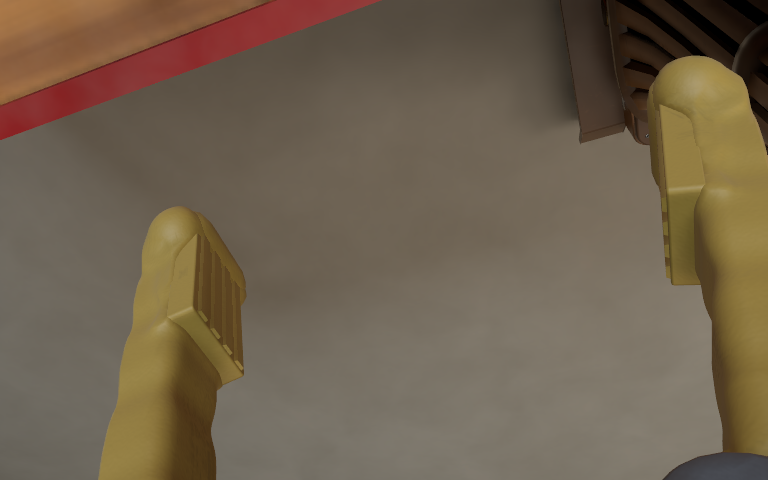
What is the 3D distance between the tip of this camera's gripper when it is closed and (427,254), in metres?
1.41

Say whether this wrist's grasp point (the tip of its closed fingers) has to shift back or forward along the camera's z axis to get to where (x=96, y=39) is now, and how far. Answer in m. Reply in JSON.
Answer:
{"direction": "forward", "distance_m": 0.217}

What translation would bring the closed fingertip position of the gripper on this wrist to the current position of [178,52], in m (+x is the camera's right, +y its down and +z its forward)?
(-0.135, -0.103, 0.215)

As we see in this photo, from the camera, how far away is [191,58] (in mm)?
352

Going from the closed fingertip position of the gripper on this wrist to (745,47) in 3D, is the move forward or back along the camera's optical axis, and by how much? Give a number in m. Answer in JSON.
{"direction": "forward", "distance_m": 0.452}

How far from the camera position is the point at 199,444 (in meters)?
0.10

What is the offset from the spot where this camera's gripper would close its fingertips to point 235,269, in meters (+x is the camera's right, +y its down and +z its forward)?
(-0.046, 0.020, 0.008)

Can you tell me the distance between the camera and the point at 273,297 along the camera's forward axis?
1.67m

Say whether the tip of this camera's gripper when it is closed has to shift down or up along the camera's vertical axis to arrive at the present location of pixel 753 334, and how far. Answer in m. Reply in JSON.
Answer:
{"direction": "down", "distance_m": 0.023}

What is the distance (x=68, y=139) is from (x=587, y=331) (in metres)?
1.50

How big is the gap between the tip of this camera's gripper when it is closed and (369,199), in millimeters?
1297

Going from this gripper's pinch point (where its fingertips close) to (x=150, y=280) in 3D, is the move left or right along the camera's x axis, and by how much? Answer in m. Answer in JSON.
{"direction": "left", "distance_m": 0.060}

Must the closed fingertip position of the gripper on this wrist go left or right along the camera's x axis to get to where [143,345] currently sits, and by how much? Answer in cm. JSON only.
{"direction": "left", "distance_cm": 5.3}

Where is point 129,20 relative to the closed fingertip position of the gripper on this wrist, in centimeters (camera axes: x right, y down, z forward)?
(-16.3, -12.1, 20.9)

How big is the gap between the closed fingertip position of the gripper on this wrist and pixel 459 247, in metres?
1.40

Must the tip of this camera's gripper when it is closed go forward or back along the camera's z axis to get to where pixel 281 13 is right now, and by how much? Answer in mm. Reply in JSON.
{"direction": "forward", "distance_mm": 198}

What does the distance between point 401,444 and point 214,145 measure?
1363 mm

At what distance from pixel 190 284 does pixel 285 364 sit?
1816 millimetres

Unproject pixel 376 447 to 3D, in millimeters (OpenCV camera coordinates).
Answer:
(-29, 792, 2166)

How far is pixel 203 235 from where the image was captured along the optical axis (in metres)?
0.13
